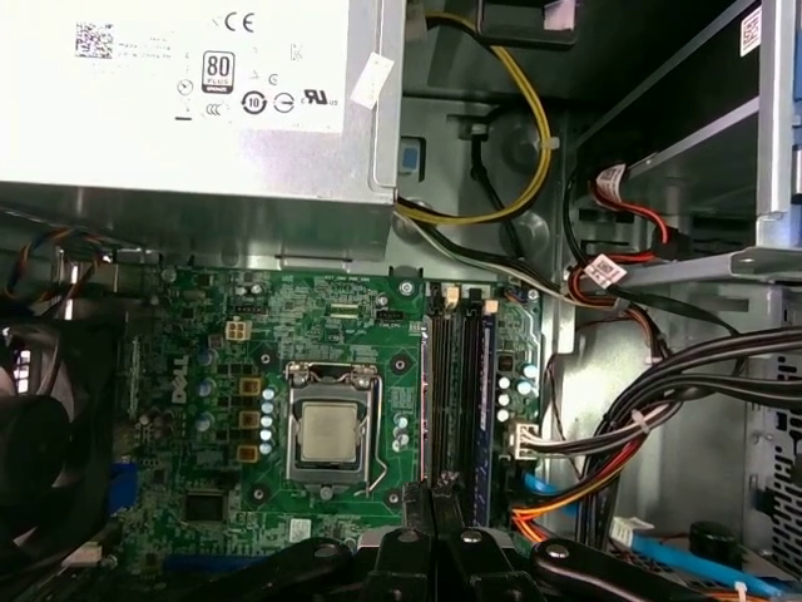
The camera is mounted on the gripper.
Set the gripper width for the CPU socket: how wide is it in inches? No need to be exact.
About 2 inches.
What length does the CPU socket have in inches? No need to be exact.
About 3 inches.
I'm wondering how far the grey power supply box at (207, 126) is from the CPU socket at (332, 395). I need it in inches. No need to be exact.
About 7 inches.
